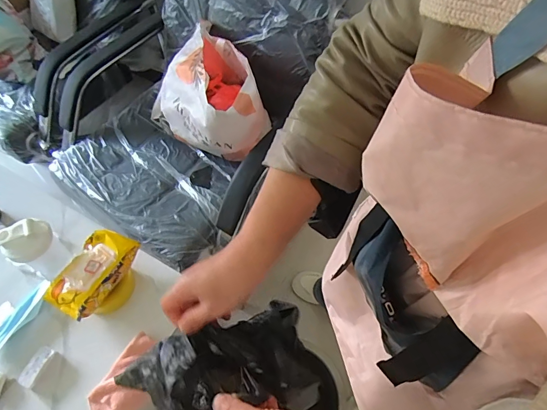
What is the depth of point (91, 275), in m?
0.764
